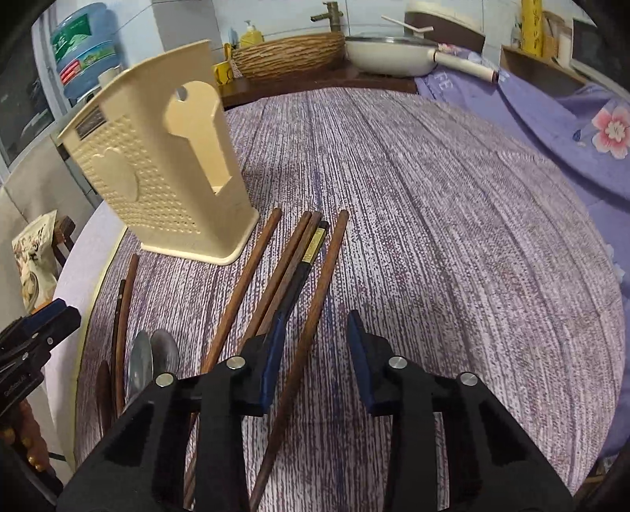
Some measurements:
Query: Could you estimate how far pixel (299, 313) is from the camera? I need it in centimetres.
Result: Somewhere near 15.1 centimetres.
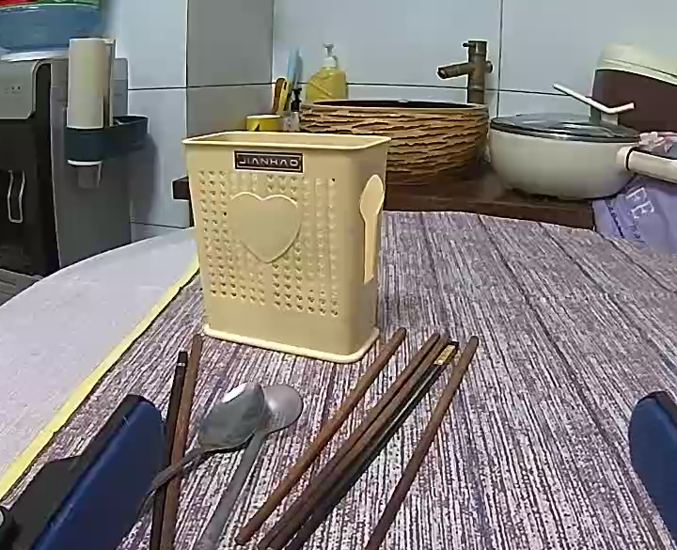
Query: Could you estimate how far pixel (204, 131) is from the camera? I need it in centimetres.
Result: Somewhere near 120.9 centimetres.
